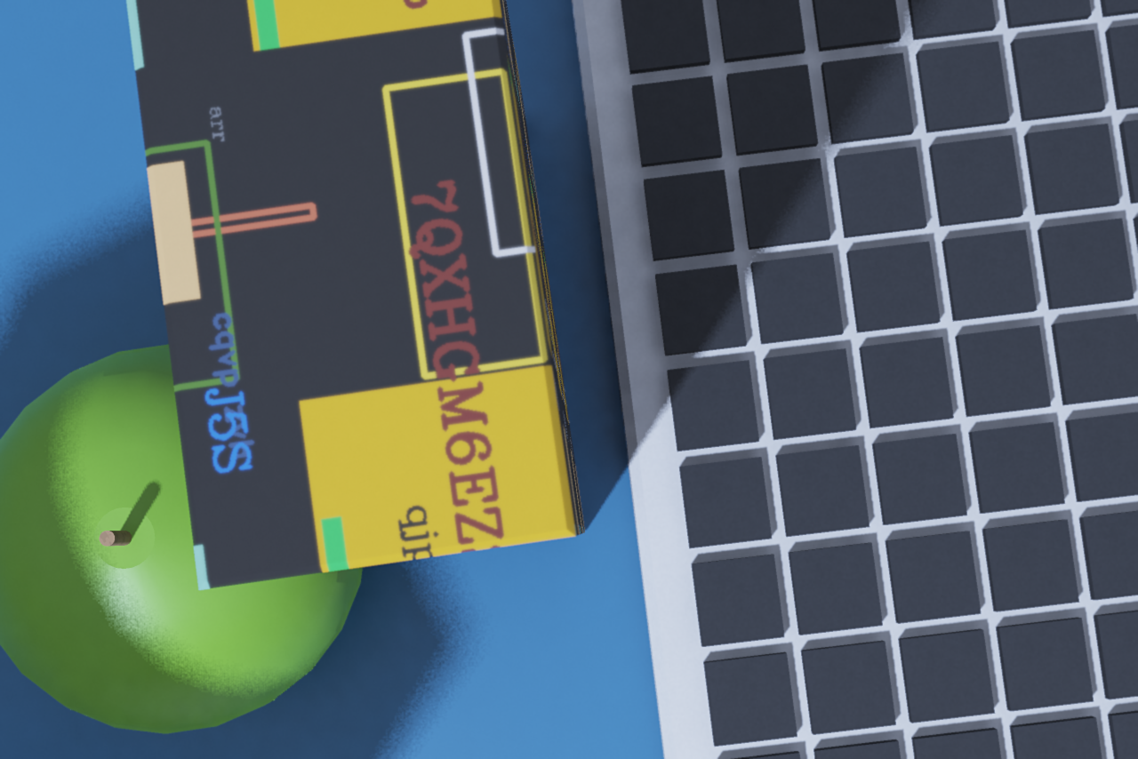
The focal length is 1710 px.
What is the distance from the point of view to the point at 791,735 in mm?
327

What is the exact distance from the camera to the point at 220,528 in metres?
0.174

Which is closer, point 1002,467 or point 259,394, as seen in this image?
point 259,394

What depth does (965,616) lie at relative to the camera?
1.088 ft

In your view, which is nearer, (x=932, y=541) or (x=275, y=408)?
(x=275, y=408)

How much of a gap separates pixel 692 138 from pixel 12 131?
0.466ft

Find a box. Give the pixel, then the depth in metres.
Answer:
[351,283], 0.176 metres

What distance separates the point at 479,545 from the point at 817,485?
168 millimetres

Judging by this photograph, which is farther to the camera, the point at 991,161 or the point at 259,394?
the point at 991,161

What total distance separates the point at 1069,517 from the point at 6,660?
21.4 centimetres

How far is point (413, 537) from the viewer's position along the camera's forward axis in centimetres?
17.3

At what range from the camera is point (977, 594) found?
32.9cm

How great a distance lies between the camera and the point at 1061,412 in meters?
0.335

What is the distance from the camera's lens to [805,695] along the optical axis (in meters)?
0.331

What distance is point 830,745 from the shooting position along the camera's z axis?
33.0 centimetres

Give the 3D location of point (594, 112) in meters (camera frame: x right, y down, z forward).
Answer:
(0.005, -0.053, 0.342)

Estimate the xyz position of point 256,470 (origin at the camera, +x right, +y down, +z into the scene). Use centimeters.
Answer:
(-3.2, 0.9, 17.4)

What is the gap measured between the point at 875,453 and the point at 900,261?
0.125 feet
